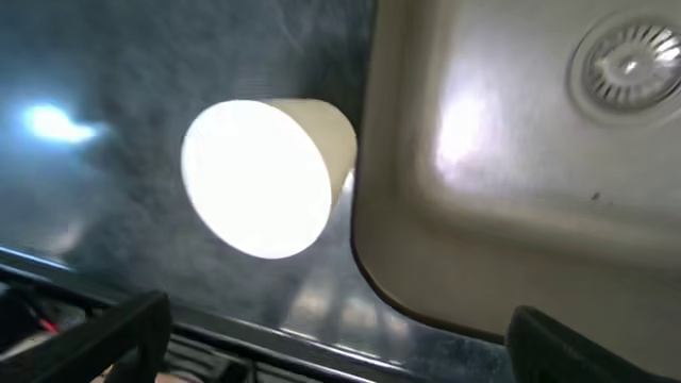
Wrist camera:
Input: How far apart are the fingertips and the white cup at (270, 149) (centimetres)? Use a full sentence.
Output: The straight-line distance between the gripper tips and the white cup at (270, 149) is 7.2 centimetres.
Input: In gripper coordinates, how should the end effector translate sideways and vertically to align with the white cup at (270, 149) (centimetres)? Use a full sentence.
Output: To line the gripper up with the white cup at (270, 149) in its own frame, it should move 2.9 centimetres to the left and 2.7 centimetres up.
